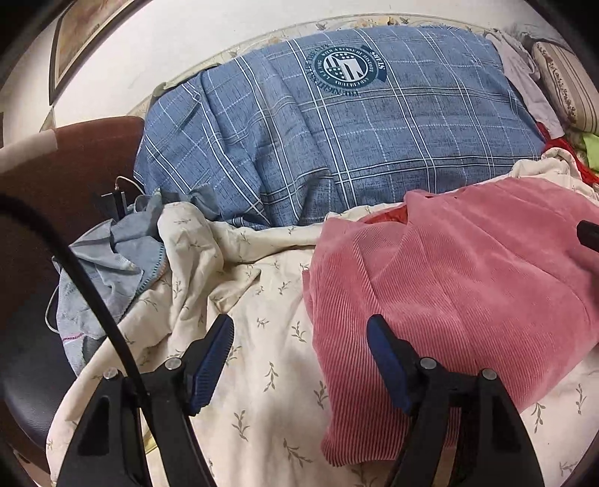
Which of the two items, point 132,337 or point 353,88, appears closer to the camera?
point 132,337

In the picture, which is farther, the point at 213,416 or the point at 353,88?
the point at 353,88

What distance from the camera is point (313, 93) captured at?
352 mm

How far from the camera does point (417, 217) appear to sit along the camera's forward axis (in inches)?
6.74

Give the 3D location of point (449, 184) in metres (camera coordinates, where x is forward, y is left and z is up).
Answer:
(0.336, -0.273, 0.133)

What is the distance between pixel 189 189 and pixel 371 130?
366 millimetres

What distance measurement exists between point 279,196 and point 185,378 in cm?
35.0

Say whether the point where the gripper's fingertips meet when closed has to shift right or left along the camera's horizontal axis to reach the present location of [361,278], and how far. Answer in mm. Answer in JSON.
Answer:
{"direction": "right", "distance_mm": 43}

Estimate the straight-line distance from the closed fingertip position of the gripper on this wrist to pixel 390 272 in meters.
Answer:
0.074

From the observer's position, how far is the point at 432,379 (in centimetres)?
6.3

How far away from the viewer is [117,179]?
37.7cm

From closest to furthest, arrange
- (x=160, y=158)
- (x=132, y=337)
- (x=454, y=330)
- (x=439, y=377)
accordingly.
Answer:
1. (x=439, y=377)
2. (x=454, y=330)
3. (x=132, y=337)
4. (x=160, y=158)

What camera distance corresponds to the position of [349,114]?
0.351 meters

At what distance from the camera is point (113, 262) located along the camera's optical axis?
0.751 feet

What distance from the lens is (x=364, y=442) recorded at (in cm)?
7.6

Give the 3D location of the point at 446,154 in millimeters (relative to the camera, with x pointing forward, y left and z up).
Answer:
(325, -269, 188)

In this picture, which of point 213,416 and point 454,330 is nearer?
point 454,330

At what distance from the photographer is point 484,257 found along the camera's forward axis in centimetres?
13.3

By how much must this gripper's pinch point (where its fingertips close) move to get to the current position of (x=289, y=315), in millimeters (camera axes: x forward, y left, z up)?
(97, 10, -23)

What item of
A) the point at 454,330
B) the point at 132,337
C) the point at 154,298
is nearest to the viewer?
the point at 454,330

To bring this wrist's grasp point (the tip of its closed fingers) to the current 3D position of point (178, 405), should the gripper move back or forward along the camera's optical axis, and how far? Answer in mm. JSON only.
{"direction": "back", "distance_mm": 77}

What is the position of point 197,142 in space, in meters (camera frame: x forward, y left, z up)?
(0.399, 0.210, 0.240)

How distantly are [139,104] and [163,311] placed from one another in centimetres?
90.2

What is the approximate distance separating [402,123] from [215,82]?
0.402 m

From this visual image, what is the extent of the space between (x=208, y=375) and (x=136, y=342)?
160 mm

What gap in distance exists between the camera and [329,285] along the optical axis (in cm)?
15.9

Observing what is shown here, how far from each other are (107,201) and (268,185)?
34.9 centimetres
